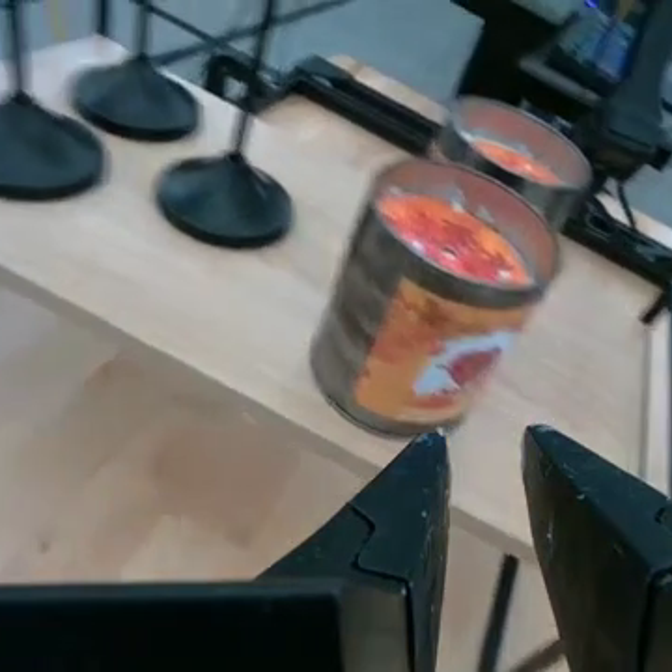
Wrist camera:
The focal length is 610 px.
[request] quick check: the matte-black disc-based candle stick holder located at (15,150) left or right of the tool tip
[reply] left
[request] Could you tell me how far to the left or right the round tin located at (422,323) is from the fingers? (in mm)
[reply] 11 left
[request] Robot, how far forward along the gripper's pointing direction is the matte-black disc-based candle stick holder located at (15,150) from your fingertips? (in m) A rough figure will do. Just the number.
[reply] 0.18
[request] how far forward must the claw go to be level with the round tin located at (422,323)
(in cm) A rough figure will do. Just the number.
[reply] 10
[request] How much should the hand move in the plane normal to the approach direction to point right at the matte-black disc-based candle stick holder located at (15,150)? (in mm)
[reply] 191 left and 45 up
